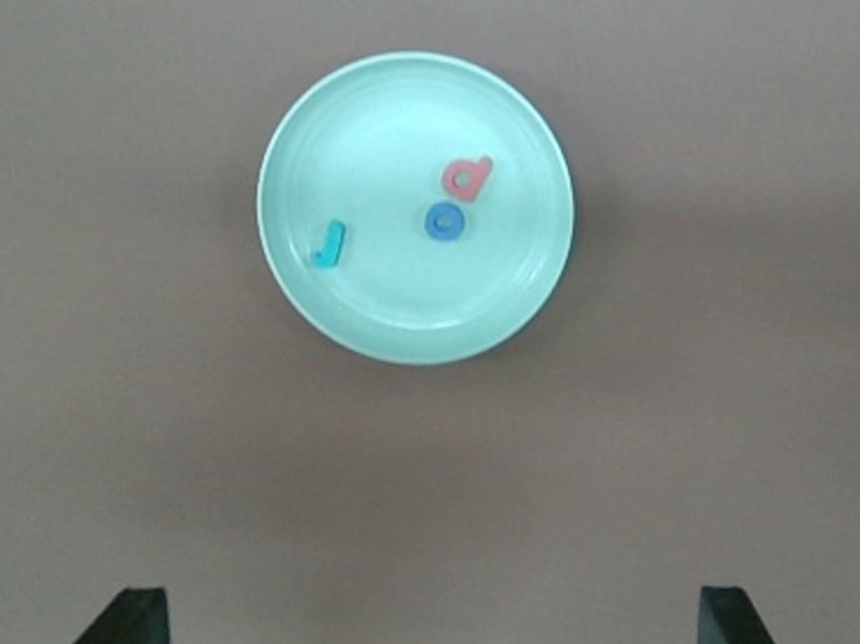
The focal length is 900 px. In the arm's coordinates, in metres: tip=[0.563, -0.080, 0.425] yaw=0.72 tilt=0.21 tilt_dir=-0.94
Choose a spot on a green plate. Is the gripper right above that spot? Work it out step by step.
Green plate: at (448, 260)
Spot straight below the gripper: (489, 169)
Gap right in the picture ≈ -0.028 m
Gap up in the picture ≈ -0.059 m
Picture right, in the arm's axes = (cos(yaw), sin(yaw)) = (cos(0.72), sin(0.72)) = (0.752, 0.659)
Picture up, in the arm's axes = (-sin(yaw), cos(yaw)) = (-0.659, 0.752)
Move = gap right × picture right + gap up × picture up = -0.028 × (0.752, 0.659) + (-0.059) × (-0.659, 0.752) = (0.018, -0.063) m
Goal = tip + move = (0.563, -0.080) + (0.018, -0.063) = (0.581, -0.143) m
Distance to move = √(0.018² + (-0.063)²) = 0.066 m
Lined up (within 0.02 m)? 0.066 ≥ 0.02, so no
